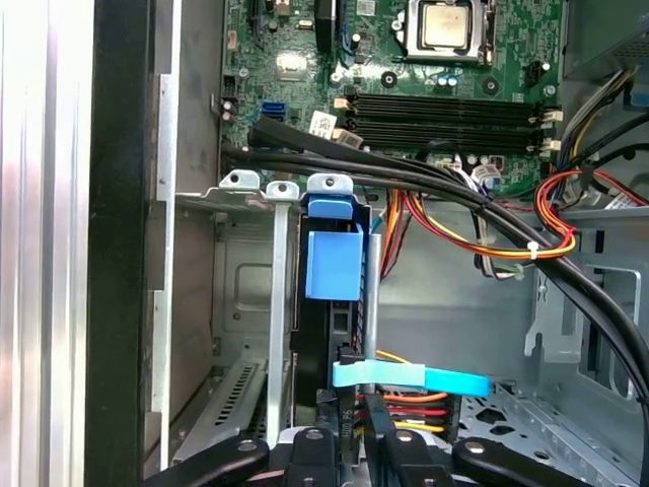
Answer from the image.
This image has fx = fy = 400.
- the disk near x=318, y=334 depth estimate (m): 0.159
- the spot at x=206, y=432 ↔ the drive cage near x=244, y=183 distance (m): 0.123
- the spot at x=457, y=404 behind the spot at x=136, y=262 (depth) (m): 0.031
